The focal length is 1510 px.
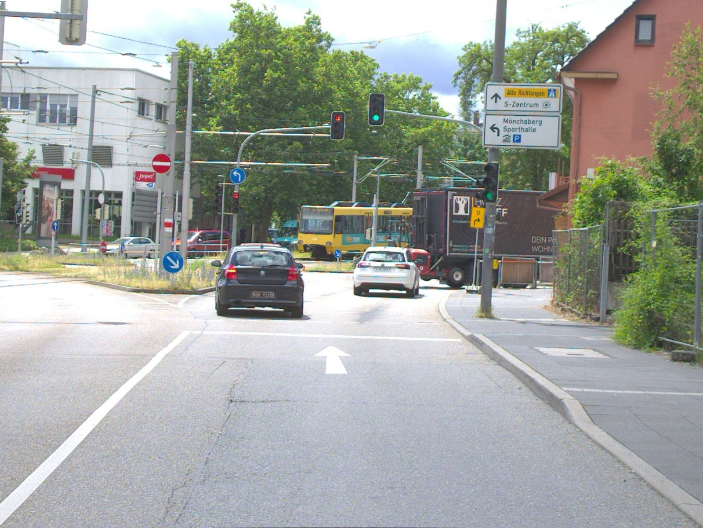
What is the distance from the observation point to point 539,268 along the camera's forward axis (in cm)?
5387

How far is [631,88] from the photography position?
4351 cm

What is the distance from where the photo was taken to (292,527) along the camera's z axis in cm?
803

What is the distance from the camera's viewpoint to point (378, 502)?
886 cm

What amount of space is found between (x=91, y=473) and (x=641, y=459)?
3.89m

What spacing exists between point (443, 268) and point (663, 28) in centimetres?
1436

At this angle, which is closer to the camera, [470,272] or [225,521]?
[225,521]

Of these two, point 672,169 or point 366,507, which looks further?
point 672,169

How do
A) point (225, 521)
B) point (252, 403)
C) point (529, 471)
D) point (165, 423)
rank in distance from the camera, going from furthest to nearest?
point (252, 403), point (165, 423), point (529, 471), point (225, 521)

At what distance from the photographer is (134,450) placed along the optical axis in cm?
1068

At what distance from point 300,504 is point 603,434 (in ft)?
13.6

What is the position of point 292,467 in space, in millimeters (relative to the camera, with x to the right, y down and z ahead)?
(-391, 1338, 10009)

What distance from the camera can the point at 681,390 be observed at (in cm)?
1513

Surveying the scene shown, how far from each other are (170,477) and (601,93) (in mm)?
35651

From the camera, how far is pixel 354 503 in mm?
8714

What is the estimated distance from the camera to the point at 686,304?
66.4 ft

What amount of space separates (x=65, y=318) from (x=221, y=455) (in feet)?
54.7

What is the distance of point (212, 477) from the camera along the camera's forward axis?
31.2 feet

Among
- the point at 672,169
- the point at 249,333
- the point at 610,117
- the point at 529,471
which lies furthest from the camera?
the point at 610,117

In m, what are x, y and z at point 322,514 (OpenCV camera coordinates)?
(-0.16, 1.38, 8.38)

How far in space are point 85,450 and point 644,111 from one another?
34.9m

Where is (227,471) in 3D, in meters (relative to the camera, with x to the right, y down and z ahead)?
(-0.80, 1.34, 9.78)

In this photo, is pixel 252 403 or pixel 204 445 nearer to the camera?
pixel 204 445
